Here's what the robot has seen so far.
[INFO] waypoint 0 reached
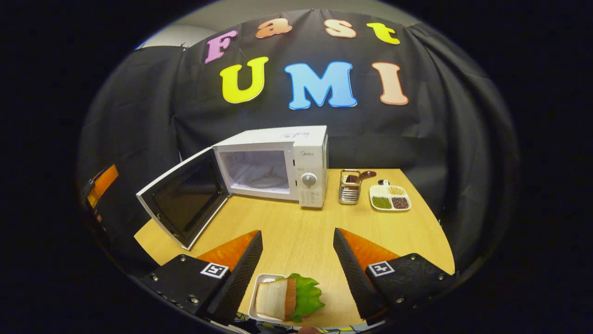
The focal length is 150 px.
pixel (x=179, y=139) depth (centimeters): 88
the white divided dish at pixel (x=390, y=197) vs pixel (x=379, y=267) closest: pixel (x=379, y=267)
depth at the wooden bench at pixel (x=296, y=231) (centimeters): 38
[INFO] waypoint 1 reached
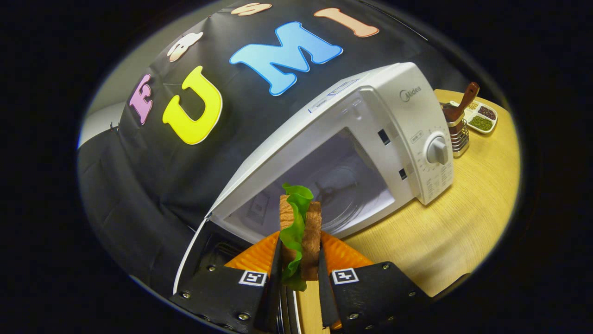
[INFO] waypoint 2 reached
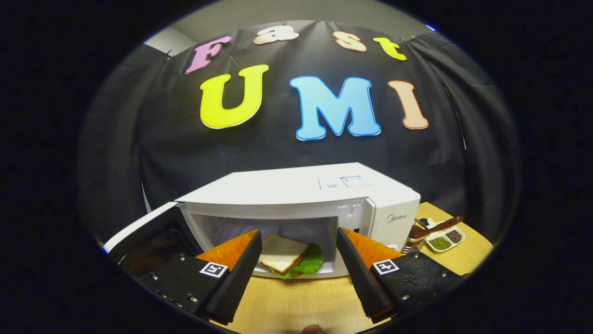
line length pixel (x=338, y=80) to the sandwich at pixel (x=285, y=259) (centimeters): 70
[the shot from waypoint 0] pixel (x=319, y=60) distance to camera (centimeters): 56
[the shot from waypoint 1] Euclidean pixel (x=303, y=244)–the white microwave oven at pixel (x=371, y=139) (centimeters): 14
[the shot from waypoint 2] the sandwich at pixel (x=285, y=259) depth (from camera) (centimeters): 25
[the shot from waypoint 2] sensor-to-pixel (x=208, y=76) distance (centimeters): 49
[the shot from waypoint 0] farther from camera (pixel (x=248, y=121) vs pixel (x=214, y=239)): pixel (x=248, y=121)
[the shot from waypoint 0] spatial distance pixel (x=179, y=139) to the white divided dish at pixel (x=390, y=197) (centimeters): 138
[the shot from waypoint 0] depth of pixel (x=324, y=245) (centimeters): 33
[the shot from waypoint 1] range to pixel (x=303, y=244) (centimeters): 11
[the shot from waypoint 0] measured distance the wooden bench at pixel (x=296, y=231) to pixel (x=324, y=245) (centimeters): 9
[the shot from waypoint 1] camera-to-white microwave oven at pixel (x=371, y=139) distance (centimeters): 15
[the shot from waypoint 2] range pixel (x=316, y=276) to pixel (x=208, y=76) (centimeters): 93
